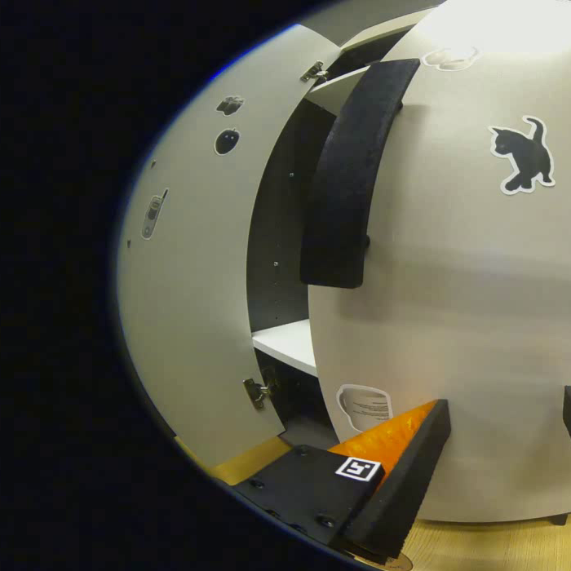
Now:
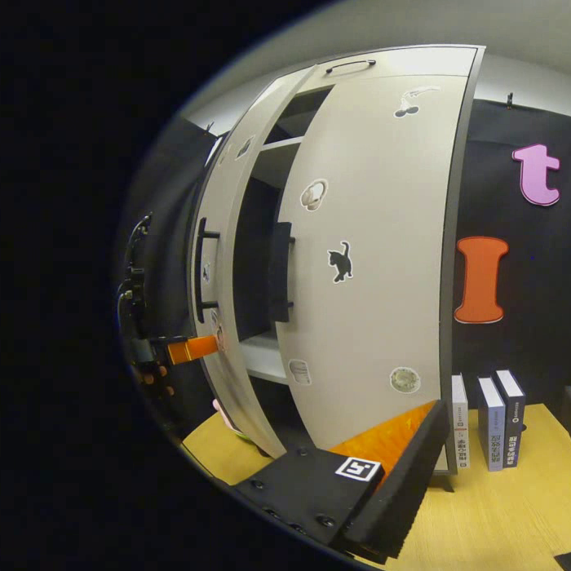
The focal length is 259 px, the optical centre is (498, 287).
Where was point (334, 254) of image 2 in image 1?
[506, 136]
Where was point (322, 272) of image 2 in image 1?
[473, 174]
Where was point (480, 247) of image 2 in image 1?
out of view
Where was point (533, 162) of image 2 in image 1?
out of view
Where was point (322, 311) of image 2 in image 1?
[459, 262]
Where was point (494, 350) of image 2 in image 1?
out of view
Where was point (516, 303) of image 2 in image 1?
out of view
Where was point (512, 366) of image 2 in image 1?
out of view
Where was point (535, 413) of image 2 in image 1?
out of view
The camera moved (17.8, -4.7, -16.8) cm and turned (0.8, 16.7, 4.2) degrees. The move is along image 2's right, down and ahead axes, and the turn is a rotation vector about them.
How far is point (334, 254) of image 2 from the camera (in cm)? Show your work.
Match in image 1: (506, 136)
Lens distortion: too large to triangulate
Depth by eye: about 29.3 cm
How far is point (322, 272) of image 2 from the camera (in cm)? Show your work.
Match in image 1: (473, 174)
Lens distortion: too large to triangulate
Depth by eye: about 29.1 cm
